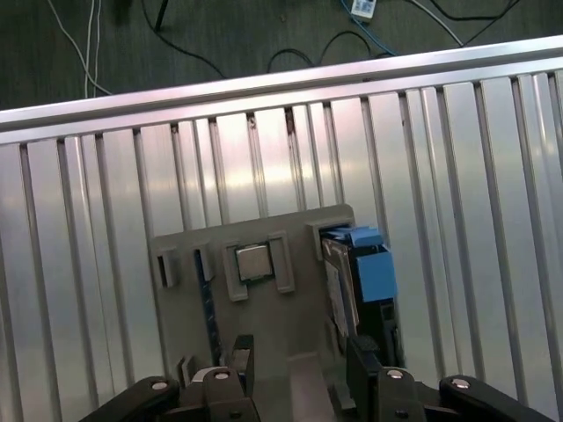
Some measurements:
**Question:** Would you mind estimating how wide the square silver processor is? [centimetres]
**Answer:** 3.1

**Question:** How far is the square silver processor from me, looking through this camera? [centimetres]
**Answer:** 34.2

